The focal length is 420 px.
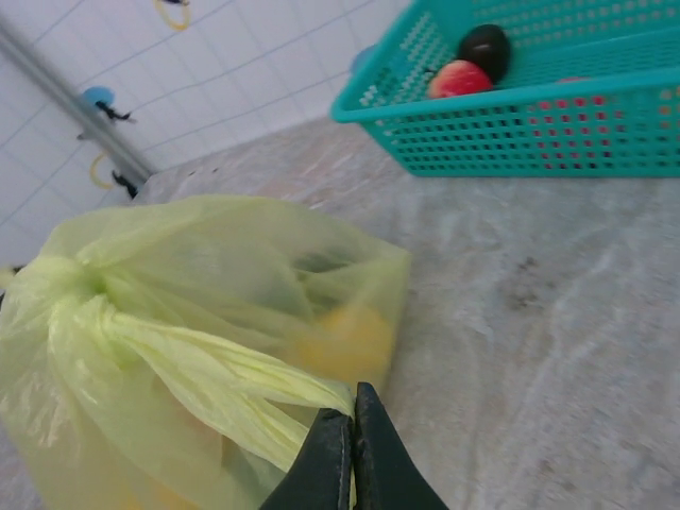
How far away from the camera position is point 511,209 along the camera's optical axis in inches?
13.66

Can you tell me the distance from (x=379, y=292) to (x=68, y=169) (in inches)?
29.57

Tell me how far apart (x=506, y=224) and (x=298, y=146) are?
0.368m

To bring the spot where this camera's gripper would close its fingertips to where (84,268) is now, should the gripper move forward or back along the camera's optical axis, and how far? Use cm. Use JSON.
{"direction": "forward", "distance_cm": 8.4}

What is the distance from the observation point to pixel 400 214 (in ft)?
1.350

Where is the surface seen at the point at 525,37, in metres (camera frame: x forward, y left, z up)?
(0.459, -0.203, 0.243)

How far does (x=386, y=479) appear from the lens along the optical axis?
0.057 meters

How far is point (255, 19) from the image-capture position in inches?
23.01

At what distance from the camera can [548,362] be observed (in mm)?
257

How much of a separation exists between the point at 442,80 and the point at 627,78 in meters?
0.225

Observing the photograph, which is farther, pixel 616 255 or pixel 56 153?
pixel 56 153

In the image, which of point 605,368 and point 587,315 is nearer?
point 605,368

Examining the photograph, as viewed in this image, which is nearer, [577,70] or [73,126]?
[577,70]

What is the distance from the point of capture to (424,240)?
373 millimetres

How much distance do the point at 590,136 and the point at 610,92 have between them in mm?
55

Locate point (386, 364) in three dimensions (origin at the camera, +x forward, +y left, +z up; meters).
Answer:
(0.295, -0.030, -0.077)

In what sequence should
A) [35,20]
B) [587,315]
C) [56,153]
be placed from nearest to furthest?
[587,315] < [35,20] < [56,153]

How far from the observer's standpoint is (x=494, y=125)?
313mm

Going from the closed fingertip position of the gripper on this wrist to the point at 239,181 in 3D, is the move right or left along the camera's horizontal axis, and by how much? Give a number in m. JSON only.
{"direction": "left", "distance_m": 0.161}

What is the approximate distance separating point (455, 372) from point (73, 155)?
82.1cm

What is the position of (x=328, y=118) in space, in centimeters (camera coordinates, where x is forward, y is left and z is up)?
(62.4, 2.3, 20.6)

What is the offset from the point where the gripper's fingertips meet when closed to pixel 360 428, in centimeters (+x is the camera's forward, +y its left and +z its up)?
(-2.3, -0.1, 0.5)

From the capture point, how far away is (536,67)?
45.2 centimetres

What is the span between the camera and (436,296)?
32.8cm

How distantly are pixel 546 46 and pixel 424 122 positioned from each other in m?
0.230

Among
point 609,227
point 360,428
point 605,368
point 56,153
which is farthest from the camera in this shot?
point 56,153

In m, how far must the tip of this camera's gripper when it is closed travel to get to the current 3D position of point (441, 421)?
0.195
